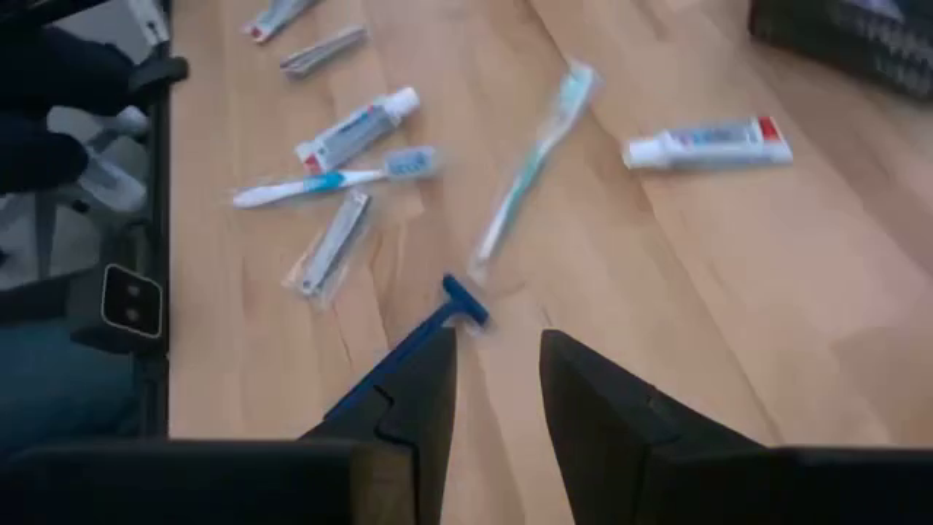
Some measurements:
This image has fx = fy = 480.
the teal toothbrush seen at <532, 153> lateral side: right
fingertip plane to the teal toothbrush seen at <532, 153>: 24.2 cm
